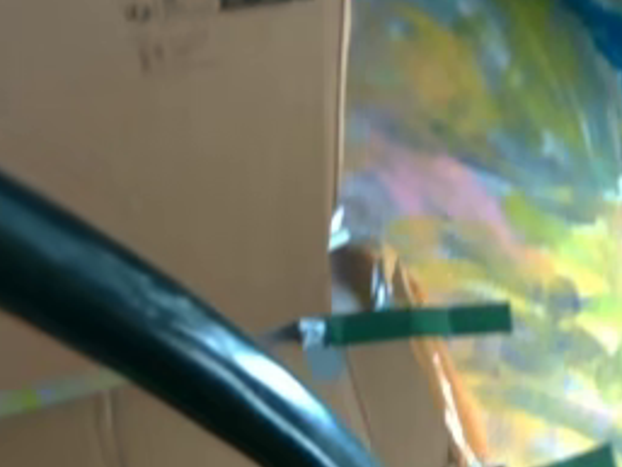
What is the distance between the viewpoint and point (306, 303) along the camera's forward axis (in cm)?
103.0

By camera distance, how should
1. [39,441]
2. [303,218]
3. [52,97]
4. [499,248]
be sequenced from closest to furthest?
[52,97], [303,218], [39,441], [499,248]

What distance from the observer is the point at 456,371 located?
1090 millimetres

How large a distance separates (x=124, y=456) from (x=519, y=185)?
0.690m

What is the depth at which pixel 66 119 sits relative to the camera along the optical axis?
60.9 cm

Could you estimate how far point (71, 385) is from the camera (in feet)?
3.556

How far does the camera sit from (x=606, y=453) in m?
1.029

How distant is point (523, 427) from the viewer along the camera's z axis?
3.451 ft

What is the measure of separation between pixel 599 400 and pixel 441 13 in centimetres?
72.3

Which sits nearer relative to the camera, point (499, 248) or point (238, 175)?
point (238, 175)

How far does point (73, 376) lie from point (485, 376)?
1.781ft

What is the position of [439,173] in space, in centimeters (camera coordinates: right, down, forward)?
(20.5, -9.5, 123.3)

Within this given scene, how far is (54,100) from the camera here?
0.588 m

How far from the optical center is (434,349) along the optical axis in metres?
1.104

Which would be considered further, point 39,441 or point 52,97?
point 39,441

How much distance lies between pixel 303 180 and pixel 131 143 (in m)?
0.173

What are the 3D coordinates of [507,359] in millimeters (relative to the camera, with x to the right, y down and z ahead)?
(280, 180, 1095)

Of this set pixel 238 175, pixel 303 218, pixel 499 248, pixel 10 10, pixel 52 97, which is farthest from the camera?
pixel 499 248

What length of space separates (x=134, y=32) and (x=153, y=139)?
0.392ft

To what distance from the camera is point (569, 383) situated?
3.530ft

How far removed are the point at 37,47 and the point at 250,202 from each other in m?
0.275

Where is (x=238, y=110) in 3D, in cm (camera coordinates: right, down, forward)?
(-5.5, -9.8, 64.6)

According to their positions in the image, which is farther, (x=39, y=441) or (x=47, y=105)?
(x=39, y=441)
